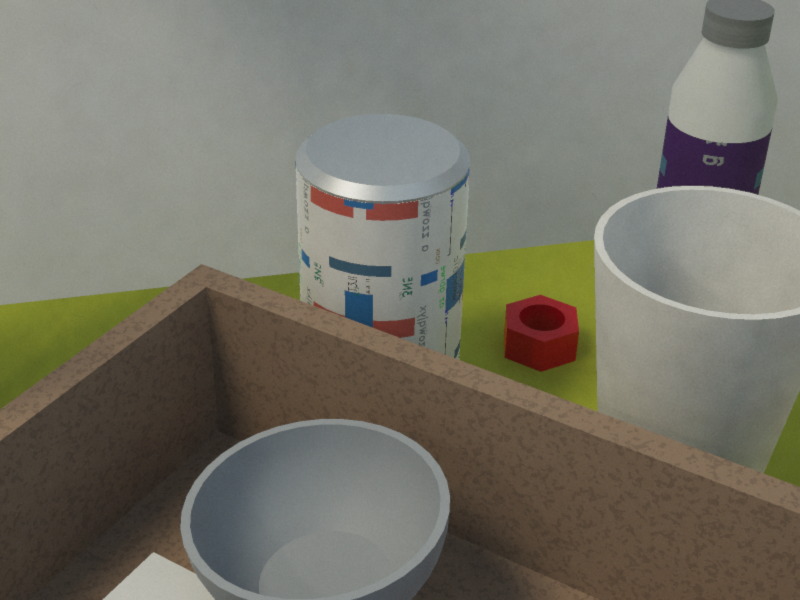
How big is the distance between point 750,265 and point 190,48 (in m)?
0.486

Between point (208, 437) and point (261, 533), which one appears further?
point (208, 437)

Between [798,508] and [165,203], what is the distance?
619 mm

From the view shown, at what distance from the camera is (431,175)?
447mm

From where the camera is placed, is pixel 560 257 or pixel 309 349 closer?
pixel 309 349

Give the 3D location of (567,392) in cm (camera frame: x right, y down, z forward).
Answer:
(7.3, 4.0, 54.0)

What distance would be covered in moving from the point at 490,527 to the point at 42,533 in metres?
0.159

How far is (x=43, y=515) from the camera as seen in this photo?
0.426 m

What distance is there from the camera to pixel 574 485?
418mm

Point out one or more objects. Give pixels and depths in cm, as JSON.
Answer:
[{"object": "bowl", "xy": [317, 515], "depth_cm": 43.0}, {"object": "can", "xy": [385, 226], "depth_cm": 44.5}]

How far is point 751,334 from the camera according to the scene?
1.326 ft

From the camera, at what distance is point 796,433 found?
0.520 metres

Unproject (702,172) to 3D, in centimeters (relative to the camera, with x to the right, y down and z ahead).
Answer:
(14.0, -5.9, 57.2)

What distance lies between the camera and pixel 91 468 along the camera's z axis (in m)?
0.442

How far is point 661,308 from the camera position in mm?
408

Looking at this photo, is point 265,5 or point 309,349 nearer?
point 309,349

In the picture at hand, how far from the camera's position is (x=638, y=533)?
413 mm

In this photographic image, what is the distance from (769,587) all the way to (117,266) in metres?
0.636
